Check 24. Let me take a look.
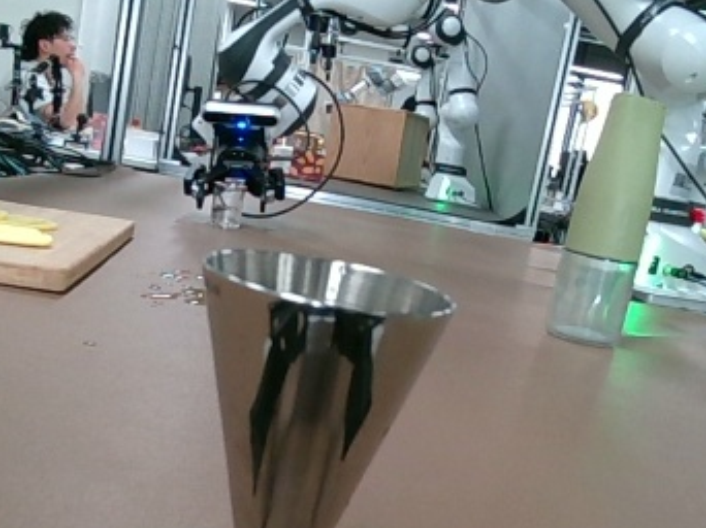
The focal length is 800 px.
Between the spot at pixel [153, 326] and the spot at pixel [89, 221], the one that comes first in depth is the spot at pixel [153, 326].
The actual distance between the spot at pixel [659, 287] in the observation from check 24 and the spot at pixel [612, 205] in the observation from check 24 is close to 49 cm.
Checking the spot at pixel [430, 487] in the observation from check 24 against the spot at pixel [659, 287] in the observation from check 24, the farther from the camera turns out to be the spot at pixel [659, 287] in the observation from check 24.
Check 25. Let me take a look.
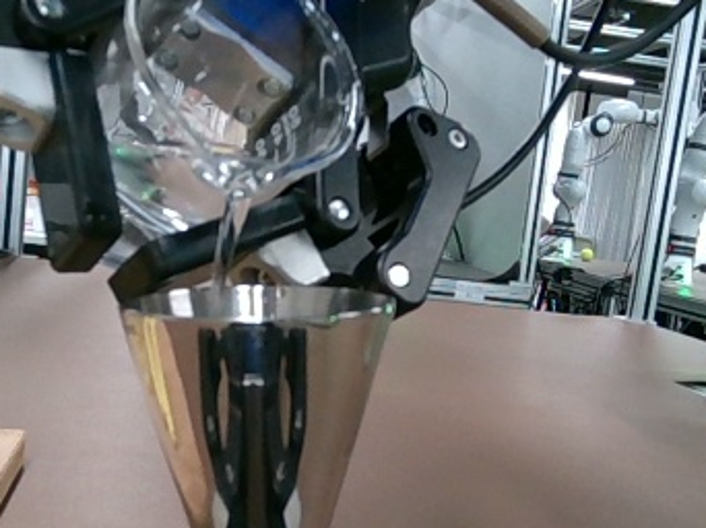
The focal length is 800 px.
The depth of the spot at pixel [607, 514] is 47 cm.
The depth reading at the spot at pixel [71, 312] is 92 cm.
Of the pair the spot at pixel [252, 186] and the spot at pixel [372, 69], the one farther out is the spot at pixel [372, 69].
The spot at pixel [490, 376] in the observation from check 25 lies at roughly 85 cm from the camera.
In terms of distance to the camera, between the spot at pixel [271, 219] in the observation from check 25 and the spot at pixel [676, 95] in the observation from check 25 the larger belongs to the spot at pixel [676, 95] in the observation from check 25.
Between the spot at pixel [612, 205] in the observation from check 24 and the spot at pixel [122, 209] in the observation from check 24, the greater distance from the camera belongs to the spot at pixel [122, 209] in the observation from check 24.
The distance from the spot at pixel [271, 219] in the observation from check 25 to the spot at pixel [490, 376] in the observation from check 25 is 69 cm.
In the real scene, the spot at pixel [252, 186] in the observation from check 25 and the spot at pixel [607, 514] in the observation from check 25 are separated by 37 cm, point to point.
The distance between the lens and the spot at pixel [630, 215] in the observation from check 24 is 76 cm.
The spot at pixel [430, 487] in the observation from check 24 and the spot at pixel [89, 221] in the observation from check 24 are 59 cm apart.
